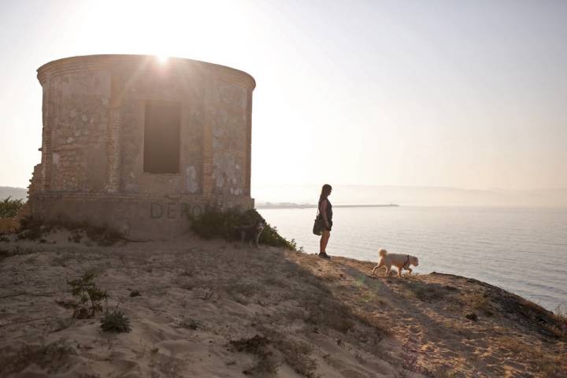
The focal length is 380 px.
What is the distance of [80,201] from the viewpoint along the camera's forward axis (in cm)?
1142

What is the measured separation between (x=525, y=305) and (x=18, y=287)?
1089 cm

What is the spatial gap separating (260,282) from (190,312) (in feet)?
9.02

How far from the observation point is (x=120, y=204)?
446 inches

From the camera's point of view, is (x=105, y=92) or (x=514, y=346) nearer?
(x=514, y=346)

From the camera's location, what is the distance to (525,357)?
6.41 metres

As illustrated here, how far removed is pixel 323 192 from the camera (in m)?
11.5

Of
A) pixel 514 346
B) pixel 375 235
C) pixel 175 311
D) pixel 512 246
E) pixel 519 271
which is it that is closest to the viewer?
pixel 175 311

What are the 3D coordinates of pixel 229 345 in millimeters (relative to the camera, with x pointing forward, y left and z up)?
(4316, 609, -1765)

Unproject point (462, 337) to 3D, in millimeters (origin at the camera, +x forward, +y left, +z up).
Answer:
(7004, -3283, -2720)

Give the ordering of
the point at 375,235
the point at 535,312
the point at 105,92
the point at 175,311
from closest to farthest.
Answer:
the point at 175,311, the point at 535,312, the point at 105,92, the point at 375,235

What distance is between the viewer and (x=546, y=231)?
180 ft

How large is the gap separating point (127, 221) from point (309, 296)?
6487 mm

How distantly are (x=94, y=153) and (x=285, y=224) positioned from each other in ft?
175

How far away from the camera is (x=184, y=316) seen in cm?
506

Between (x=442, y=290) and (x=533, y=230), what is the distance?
188ft

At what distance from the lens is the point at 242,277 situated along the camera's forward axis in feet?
26.4

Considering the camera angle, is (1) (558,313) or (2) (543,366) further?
(1) (558,313)

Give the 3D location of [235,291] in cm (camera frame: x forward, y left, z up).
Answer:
(673, 84, -181)

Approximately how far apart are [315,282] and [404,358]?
10.8 ft

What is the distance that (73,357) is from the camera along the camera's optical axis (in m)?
3.26

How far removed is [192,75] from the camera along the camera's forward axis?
476 inches

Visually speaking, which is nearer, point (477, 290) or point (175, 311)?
point (175, 311)
